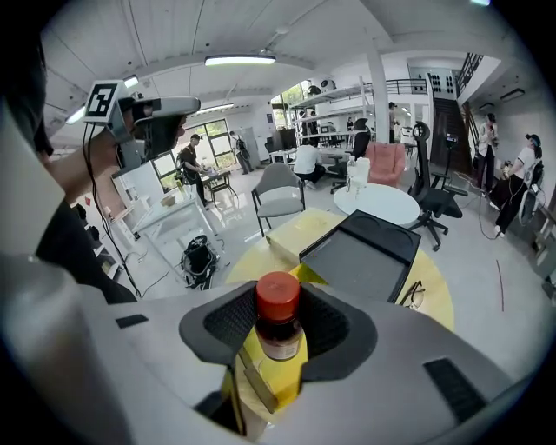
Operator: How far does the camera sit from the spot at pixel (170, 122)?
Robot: about 0.15 meters
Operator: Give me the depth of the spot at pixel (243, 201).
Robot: about 2.88 meters
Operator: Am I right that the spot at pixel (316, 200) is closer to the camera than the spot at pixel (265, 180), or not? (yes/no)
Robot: no
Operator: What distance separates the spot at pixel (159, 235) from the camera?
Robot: about 0.97 meters
